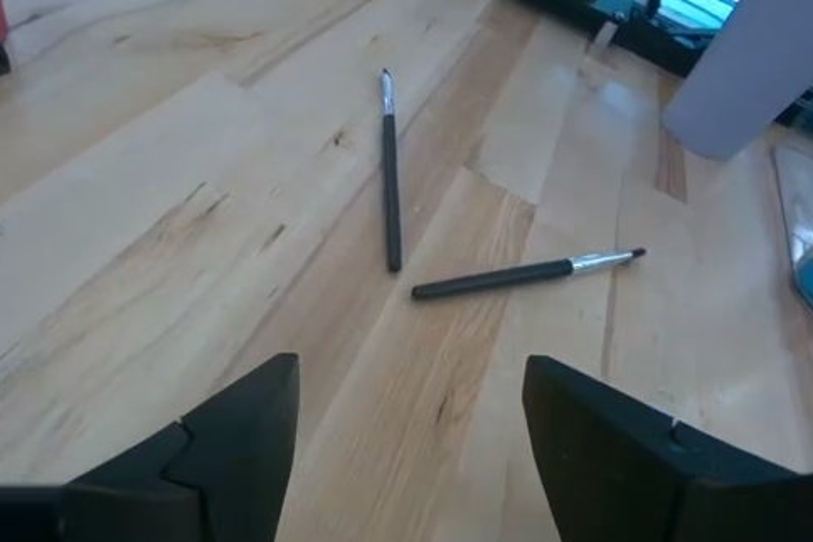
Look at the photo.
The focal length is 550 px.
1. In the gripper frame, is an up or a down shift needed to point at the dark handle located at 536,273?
down
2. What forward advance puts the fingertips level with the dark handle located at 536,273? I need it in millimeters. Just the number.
126
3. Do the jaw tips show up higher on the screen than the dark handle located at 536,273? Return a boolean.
false
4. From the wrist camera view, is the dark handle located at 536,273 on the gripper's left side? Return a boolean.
false
